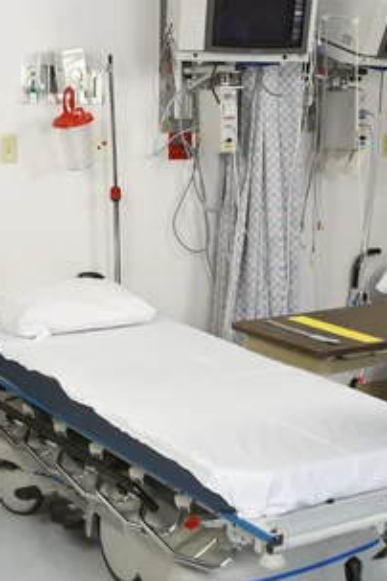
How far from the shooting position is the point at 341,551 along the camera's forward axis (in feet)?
10.1

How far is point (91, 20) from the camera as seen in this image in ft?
14.8

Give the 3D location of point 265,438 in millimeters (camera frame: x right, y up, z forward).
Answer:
(213, -437, 3011)

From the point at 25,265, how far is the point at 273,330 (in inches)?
79.8

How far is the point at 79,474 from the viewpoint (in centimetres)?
355

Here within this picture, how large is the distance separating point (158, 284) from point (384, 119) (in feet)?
5.45

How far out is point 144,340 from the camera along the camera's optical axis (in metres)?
4.00

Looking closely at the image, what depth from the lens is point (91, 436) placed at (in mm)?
3322

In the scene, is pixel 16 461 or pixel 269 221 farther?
pixel 269 221

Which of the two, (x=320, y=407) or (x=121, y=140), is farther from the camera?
(x=121, y=140)

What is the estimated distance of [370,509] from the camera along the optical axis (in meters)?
2.87

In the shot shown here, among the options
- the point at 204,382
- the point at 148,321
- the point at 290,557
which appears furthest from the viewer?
the point at 148,321

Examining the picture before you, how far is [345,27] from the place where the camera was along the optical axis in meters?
4.80

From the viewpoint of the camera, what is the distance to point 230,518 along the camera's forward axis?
9.00 ft

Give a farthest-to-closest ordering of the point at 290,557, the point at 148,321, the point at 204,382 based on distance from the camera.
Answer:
the point at 148,321, the point at 204,382, the point at 290,557

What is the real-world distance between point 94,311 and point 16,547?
953mm

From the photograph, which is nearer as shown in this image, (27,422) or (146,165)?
(27,422)

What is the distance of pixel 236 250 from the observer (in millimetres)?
4767

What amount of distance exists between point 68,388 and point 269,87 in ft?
6.23

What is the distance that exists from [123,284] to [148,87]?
935mm

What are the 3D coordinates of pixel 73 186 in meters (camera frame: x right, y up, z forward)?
(-0.54, 0.47, 4.58)

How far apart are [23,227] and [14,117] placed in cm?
48

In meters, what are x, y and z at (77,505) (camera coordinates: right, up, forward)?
(-0.42, -0.78, 3.69)
